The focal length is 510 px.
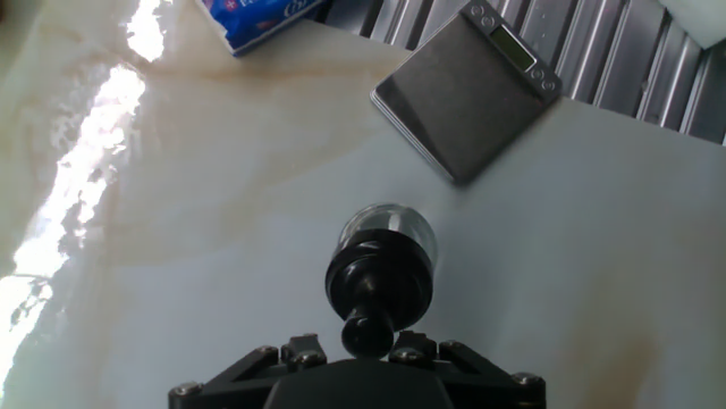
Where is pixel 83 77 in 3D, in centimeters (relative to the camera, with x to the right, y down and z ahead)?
(-22.8, -9.8, 41.4)

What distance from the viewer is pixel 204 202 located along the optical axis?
40.9 centimetres

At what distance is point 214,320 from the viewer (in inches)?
15.78

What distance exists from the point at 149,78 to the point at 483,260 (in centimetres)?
30.8

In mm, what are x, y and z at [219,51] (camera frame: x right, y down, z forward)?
(-120, -121, 422)

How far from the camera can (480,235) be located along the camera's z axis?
0.416 metres

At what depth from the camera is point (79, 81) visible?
16.30 inches

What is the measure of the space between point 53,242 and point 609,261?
0.442 meters

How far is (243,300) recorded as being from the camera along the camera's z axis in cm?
40.3

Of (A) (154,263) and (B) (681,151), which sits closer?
(A) (154,263)

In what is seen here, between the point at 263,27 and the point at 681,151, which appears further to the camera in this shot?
the point at 681,151

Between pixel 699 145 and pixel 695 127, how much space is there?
0.053 feet

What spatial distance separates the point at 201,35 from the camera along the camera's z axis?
0.422 meters

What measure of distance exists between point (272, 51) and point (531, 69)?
212 mm

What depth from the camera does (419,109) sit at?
0.408 m

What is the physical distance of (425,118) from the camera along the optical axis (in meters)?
0.408

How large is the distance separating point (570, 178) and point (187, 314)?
1.069ft

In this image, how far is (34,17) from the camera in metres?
0.417

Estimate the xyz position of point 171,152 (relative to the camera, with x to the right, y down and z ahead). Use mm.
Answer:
(-156, -38, 412)

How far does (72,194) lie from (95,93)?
83mm
